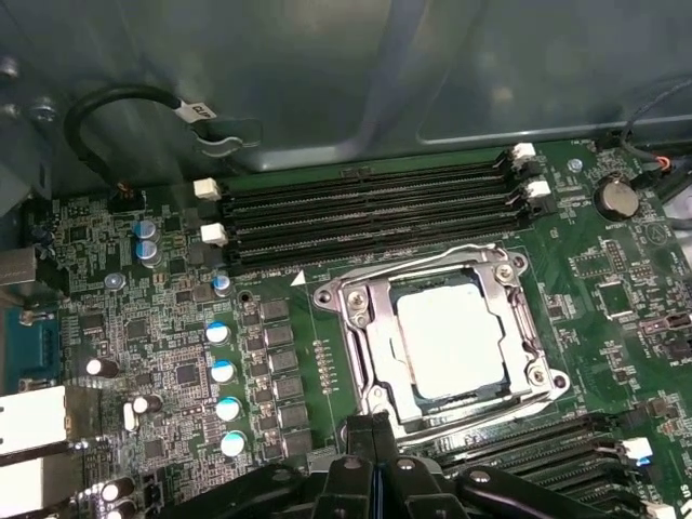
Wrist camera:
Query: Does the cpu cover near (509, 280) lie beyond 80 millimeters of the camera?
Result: yes
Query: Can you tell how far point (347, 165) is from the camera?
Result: roughly 20.3 centimeters
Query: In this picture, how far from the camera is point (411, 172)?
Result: roughly 20.5 centimeters
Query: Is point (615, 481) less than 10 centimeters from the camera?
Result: no
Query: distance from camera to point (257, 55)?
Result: roughly 13.7 centimeters
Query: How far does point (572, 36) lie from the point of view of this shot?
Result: roughly 15.6 centimeters
